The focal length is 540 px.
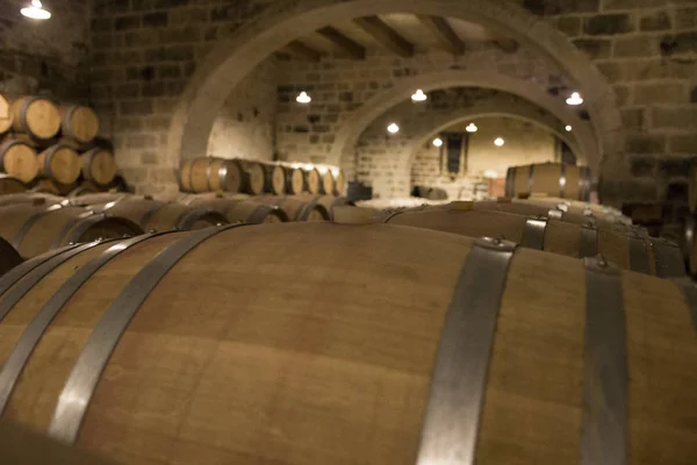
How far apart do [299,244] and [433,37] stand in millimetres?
10030

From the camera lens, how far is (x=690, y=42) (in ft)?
18.2

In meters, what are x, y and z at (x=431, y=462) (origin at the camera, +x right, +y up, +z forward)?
(0.13, -0.36, 0.84)

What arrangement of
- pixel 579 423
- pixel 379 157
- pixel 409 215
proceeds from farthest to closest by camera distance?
pixel 379 157
pixel 409 215
pixel 579 423

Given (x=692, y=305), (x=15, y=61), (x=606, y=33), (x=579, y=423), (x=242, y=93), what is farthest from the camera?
(x=242, y=93)

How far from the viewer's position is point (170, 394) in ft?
3.42

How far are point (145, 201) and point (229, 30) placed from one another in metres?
3.82

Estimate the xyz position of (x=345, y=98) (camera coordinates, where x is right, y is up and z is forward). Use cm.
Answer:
(-7, 310, 1239)

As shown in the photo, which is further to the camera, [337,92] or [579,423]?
[337,92]

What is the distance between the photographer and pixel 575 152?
53.9 feet

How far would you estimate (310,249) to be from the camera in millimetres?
1325

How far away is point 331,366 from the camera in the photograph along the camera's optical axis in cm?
100

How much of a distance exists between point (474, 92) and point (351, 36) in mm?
5562

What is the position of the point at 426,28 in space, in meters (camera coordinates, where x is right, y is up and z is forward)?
(1.44, 3.75, 9.87)

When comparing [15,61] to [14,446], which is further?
[15,61]

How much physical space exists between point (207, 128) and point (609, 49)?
5.79 metres

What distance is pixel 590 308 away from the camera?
1.05 meters

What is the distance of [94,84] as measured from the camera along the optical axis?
28.9 feet

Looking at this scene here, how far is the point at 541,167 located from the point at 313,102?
24.7 ft

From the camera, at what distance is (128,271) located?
4.50 feet

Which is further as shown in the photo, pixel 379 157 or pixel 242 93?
pixel 379 157

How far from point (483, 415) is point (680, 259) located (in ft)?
6.32

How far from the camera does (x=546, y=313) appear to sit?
3.44 ft
